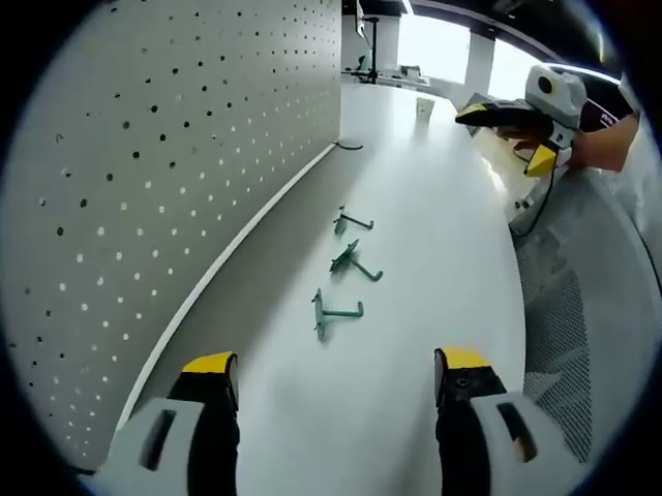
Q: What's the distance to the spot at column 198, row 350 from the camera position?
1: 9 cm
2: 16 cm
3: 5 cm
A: 2
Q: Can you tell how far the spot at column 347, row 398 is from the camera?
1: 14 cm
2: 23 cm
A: 1
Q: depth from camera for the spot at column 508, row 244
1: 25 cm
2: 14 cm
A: 1
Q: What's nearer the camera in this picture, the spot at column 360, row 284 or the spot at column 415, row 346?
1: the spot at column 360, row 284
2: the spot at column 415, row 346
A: 2
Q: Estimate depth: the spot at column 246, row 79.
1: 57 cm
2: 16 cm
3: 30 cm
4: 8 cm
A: 2
